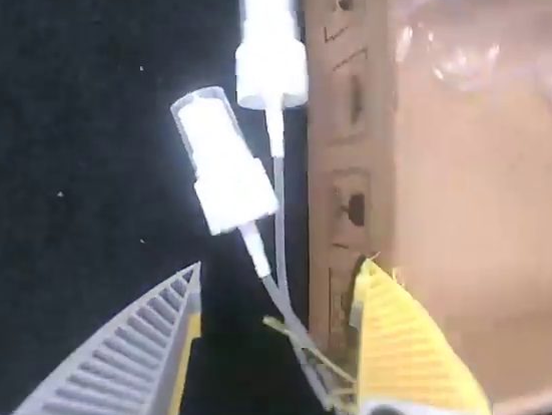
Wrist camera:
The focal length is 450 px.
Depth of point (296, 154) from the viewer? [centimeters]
16.4 cm
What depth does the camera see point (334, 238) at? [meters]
0.147 m
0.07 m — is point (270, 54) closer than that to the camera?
nope
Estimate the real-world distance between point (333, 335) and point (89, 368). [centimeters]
8.3 cm
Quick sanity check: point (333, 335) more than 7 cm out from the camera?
yep
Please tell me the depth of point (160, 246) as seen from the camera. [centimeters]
14.8 cm
